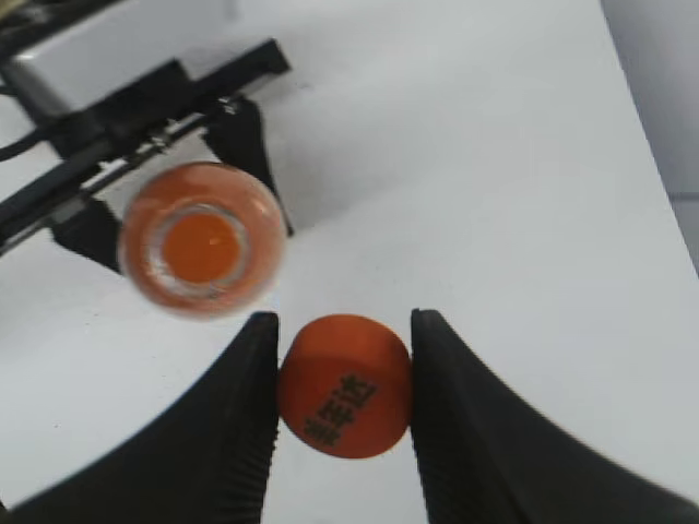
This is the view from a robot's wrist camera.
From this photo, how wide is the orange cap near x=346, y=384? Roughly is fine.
3 centimeters
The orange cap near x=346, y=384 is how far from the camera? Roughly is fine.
11 centimeters
